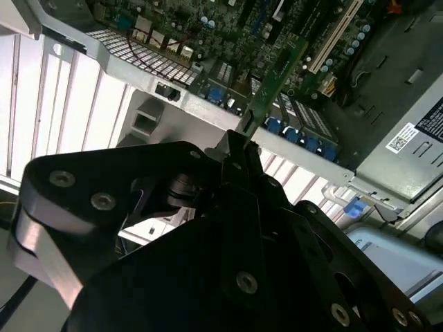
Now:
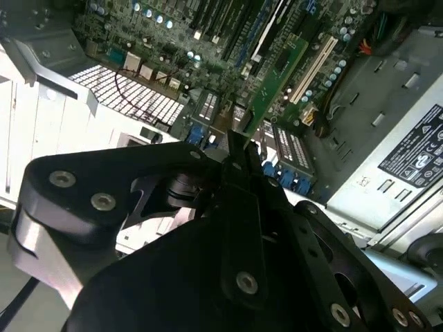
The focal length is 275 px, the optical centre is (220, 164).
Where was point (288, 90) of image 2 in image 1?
[308, 59]
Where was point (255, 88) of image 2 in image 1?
[272, 58]
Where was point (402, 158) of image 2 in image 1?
[442, 116]
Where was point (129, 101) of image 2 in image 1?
[143, 61]
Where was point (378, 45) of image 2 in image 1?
[411, 2]
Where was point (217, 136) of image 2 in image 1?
[237, 99]
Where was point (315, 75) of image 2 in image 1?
[336, 42]
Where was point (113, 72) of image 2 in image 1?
[123, 37]
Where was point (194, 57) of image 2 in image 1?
[208, 22]
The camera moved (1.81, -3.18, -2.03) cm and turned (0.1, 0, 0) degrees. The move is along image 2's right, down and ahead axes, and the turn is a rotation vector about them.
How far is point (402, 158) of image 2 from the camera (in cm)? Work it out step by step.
In image 1: (442, 116)
Lens distortion: small
Corrected for the turn = (442, 116) rotated by (-0.1, 0, 0) degrees = (442, 116)
Parallax in y = 116 - 158 = -42 px
Pixels from centre = 116 - 164 = -48 px
Depth = (focal length * move down - pixels from centre * move ahead) / parallax = (275 * (-3.18) - (-48) * (-2.03)) / (-42) = (-874.5 - 97.44) / (-42) = -971.94 / (-42) = 23.1 cm
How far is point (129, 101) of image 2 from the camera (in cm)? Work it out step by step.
In image 1: (143, 61)
Lens distortion: small
Corrected for the turn = (143, 61) rotated by (-0.1, 0, 0) degrees = (143, 62)
Parallax in y = 62 - 101 = -39 px
Pixels from centre = 62 - 164 = -102 px
Depth = (focal length * move down - pixels from centre * move ahead) / parallax = (275 * (-3.18) - (-102) * (-2.03)) / (-39) = (-874.5 - 207.06) / (-39) = -1081.56 / (-39) = 27.7 cm
